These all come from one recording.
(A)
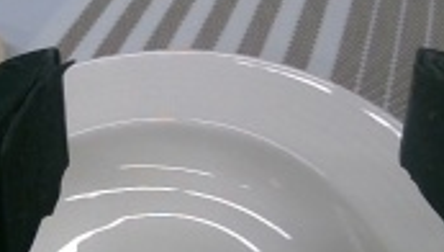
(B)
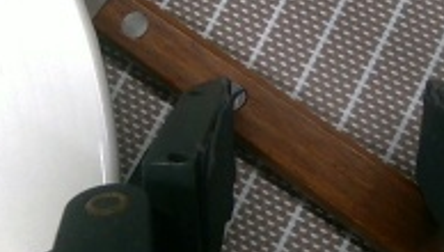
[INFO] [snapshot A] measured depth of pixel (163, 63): 20.7 centimeters.
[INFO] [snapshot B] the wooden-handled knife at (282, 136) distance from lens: 10.3 centimeters.
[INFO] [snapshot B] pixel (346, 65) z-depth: 11.4 centimeters.
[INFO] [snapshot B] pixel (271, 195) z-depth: 11.5 centimeters.
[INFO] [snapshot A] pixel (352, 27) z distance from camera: 26.4 centimeters.
